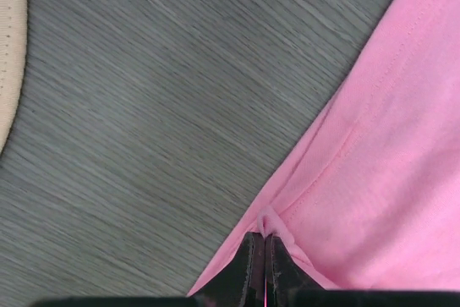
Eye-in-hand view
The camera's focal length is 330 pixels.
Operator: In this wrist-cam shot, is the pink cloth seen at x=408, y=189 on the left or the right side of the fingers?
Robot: Right
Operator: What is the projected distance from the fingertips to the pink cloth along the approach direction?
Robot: 1.2 inches
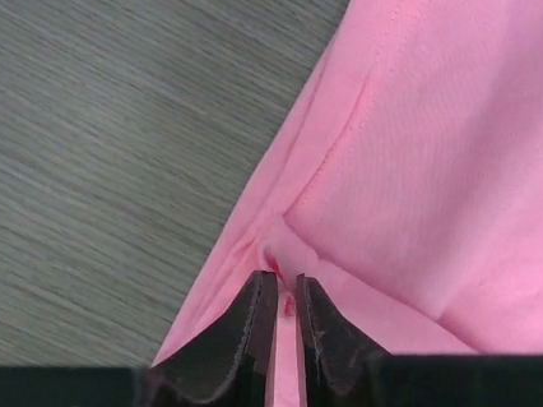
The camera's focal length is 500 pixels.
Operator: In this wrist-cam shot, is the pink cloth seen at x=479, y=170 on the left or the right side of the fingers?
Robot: Right
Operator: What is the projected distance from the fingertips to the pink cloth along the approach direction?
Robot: 1.5 inches
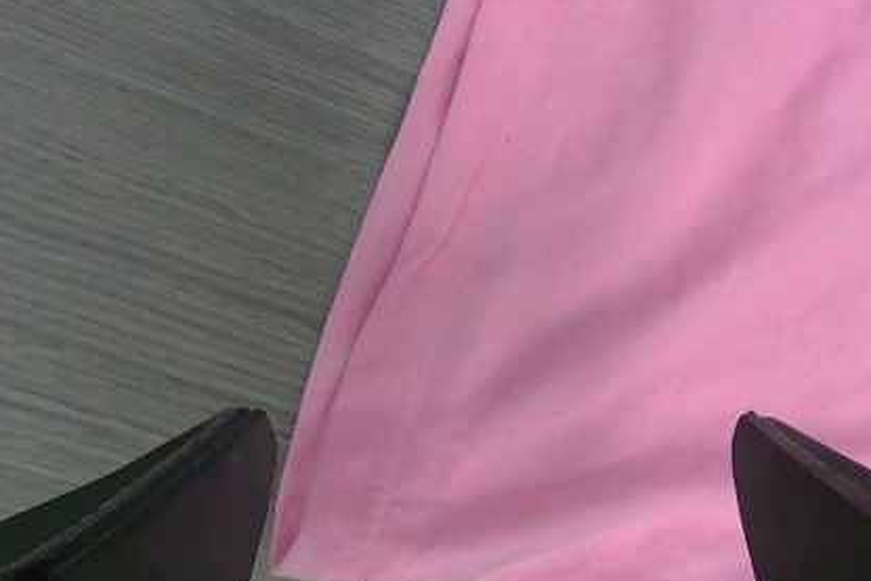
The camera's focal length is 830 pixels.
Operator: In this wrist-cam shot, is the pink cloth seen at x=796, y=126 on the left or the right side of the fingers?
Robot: Right
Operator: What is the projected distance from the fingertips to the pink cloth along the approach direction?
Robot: 4.6 inches
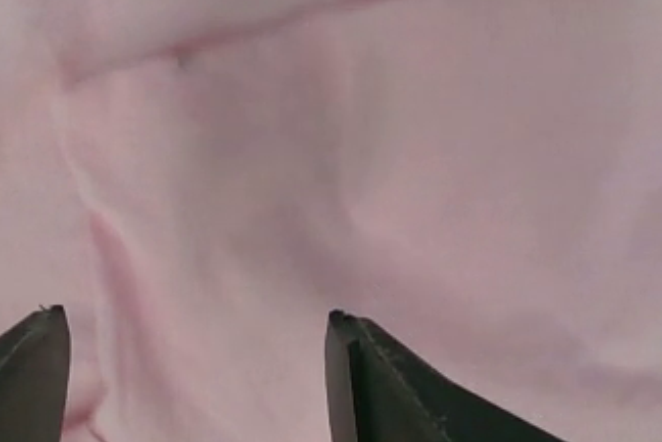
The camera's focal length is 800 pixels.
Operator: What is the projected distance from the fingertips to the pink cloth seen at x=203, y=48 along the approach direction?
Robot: 4.0 inches
